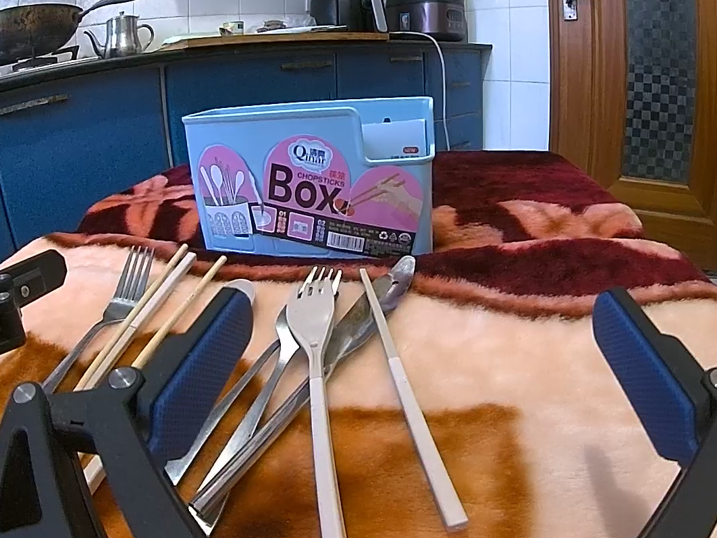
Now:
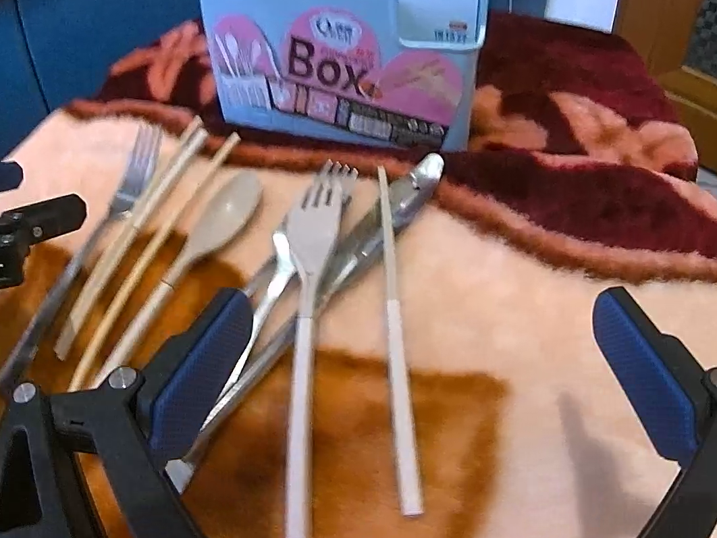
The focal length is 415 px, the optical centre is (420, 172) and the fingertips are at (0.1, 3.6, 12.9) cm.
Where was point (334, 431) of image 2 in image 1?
[359, 471]
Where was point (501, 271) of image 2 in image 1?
[484, 329]
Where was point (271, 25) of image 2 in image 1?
[253, 154]
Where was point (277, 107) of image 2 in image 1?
[259, 231]
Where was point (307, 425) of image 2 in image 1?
[332, 466]
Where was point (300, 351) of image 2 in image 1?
[315, 404]
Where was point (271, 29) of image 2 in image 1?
[253, 158]
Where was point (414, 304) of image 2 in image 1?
[411, 366]
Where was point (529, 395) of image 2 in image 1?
[537, 415]
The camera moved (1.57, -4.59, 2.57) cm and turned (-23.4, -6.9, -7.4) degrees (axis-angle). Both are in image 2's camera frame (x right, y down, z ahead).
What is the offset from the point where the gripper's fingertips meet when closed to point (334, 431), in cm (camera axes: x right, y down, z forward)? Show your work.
Same point in image 1: (359, 471)
Lens distortion: noticeable, but triangulation still works here
Corrected for the turn = (359, 471) rotated by (23.4, 6.9, 7.4) degrees = (394, 256)
Parallax in y = 256 − 431 = -175 px
Pixels from centre = 256 − 172 = 84 px
Depth = (focal length × move down − pixels from centre × move ahead) / parallax = (415 × (-4.59) − 84 × 2.57) / (-175) = (-1904.85 − 215.88) / (-175) = -2120.73 / (-175) = 12.1 cm
Right of the camera ≈ -3.0 cm
Down from the camera ≈ 9.0 cm
Offset = (right, down, depth) − fingertips = (-3.0, 9.0, 12.1) − (0.1, 3.6, 12.9) = (-3.1, 5.4, -0.8) cm
Between the fingers? no
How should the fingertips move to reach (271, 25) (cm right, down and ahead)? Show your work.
Same point in image 1: (253, 154)
Lens distortion: too large to triangulate
Estimated depth ≈ 23.2 cm
Right of the camera ≈ -9.1 cm
Down from the camera ≈ -9.0 cm
Offset = (right, down, depth) − fingertips = (-9.1, -9.0, 23.2) − (0.1, 3.6, 12.9) = (-9.2, -12.6, 10.3) cm
Between the fingers? no
